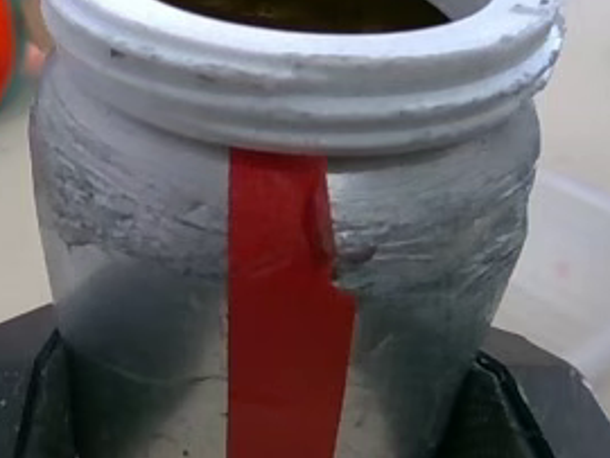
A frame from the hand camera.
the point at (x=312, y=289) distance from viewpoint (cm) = 6.6
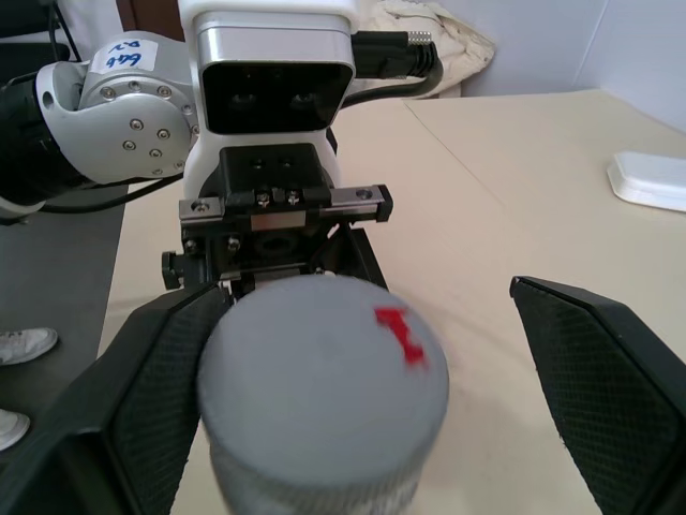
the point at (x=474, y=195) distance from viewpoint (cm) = 49.5
